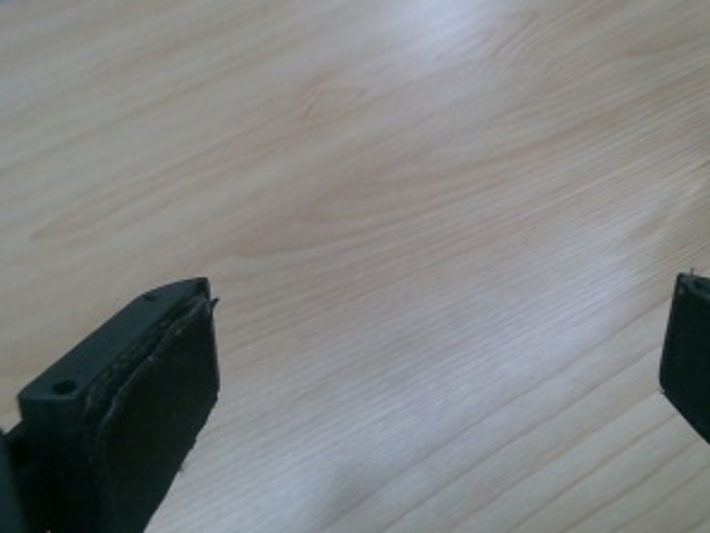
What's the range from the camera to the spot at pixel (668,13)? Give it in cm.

approx. 24.4 cm

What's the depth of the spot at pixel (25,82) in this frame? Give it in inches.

approx. 10.8 in

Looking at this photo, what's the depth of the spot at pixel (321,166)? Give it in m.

approx. 0.223 m

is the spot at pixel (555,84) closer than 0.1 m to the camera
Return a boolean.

false

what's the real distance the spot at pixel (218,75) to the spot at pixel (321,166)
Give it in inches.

approx. 3.2 in

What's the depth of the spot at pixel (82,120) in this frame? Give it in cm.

approx. 25.4 cm

